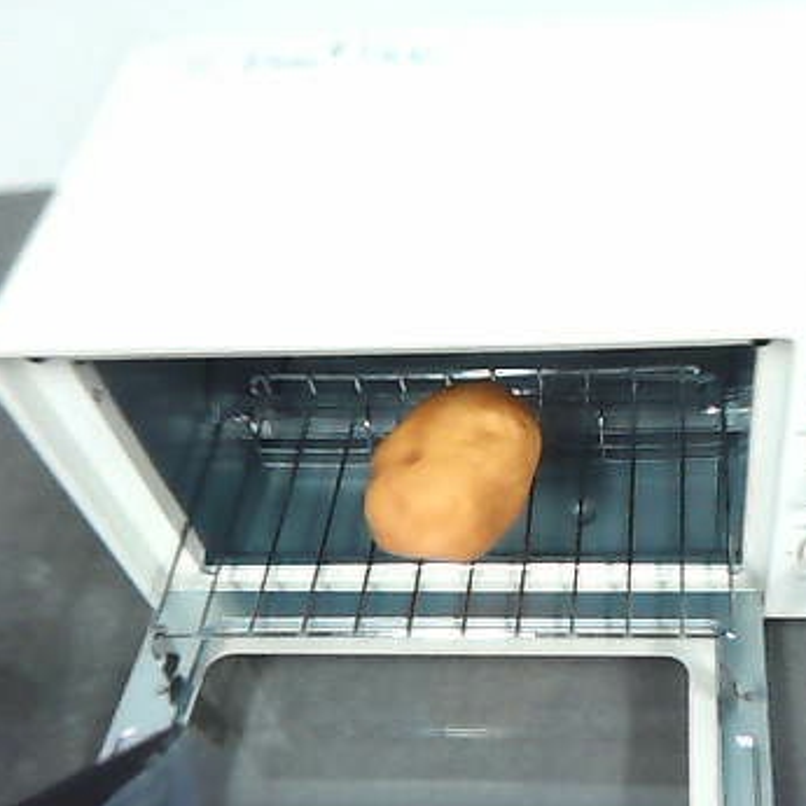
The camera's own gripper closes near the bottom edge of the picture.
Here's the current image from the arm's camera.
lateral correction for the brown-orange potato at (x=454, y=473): left
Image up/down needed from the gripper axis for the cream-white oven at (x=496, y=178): up
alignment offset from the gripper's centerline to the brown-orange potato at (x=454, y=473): left 43 millimetres and down 52 millimetres
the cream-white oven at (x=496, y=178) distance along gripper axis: 337 millimetres
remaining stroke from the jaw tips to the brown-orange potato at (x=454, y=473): 300 millimetres
